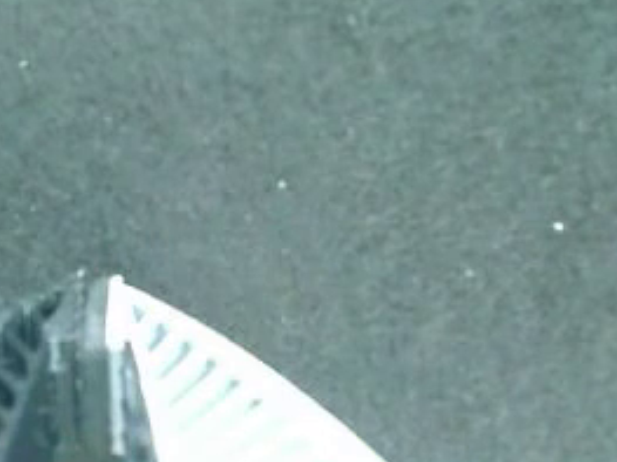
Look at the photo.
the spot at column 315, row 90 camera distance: 6.0 inches
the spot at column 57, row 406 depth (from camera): 4.9 inches
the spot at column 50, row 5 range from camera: 5.9 inches
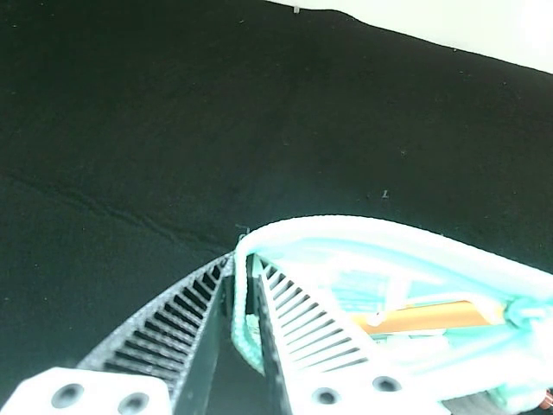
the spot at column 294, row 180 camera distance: 12.4 inches
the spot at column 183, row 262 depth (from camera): 11.6 inches
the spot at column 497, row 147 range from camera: 12.5 inches
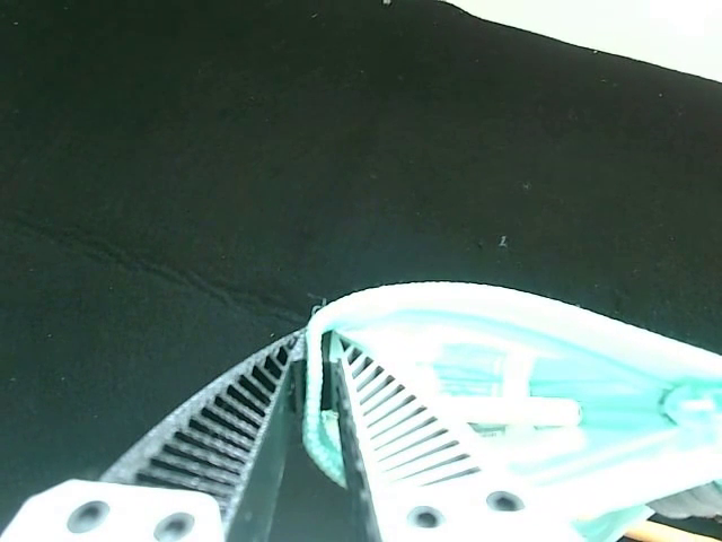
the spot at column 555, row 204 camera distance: 12.5 inches
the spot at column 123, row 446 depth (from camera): 11.0 inches
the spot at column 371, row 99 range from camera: 13.5 inches
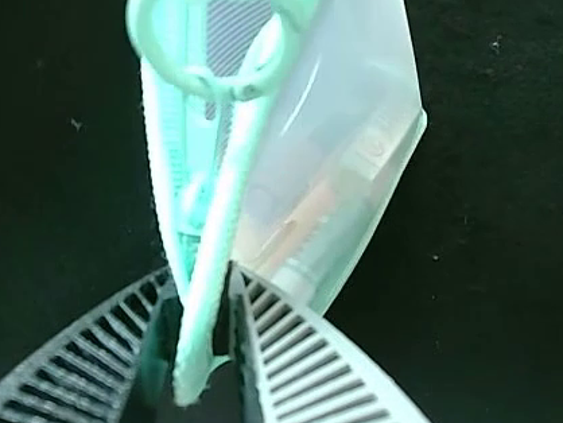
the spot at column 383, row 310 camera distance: 11.3 inches
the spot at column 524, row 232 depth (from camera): 10.8 inches
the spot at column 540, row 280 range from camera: 10.6 inches
